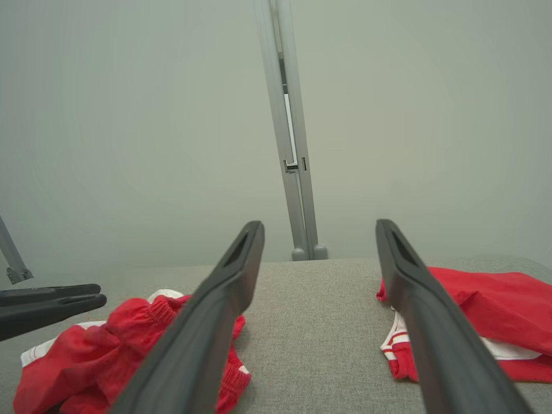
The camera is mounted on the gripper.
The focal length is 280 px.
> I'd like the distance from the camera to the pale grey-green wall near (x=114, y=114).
29.3 inches
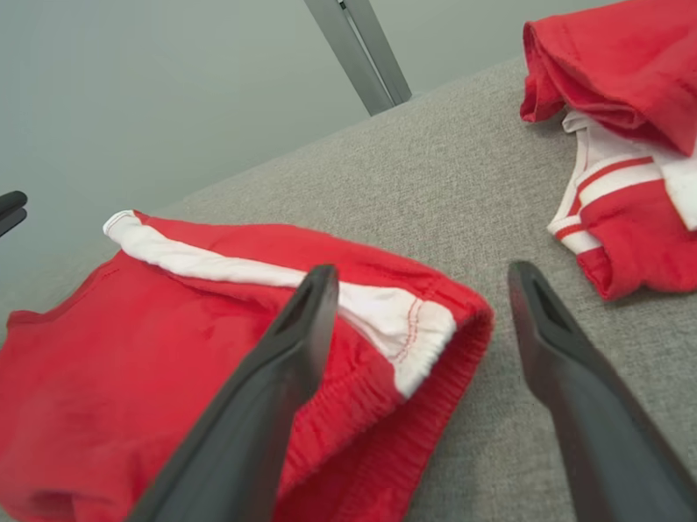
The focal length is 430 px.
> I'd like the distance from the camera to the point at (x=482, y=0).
19.6 inches
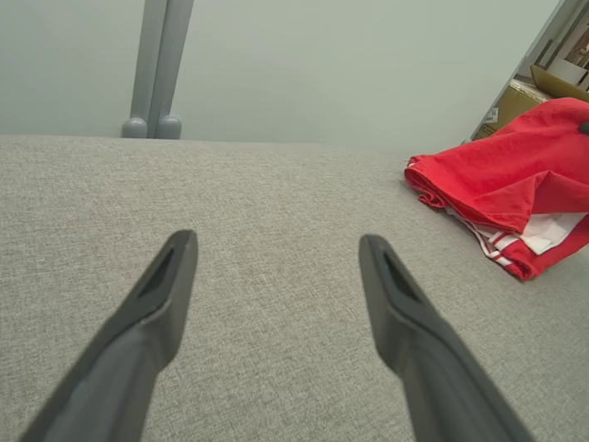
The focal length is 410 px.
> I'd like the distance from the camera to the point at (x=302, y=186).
13.2 inches
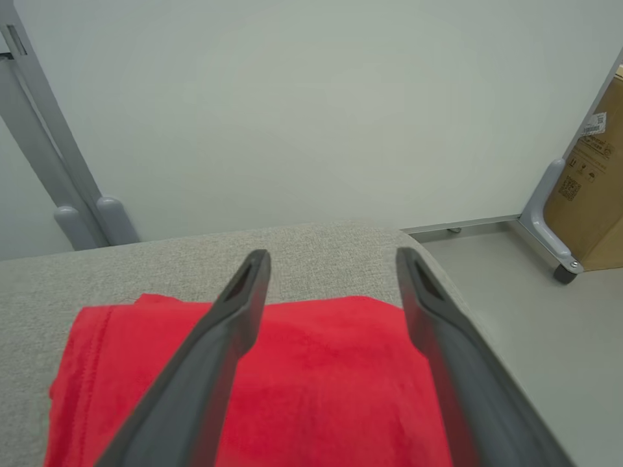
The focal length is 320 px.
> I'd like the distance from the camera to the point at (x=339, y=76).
15.5 inches
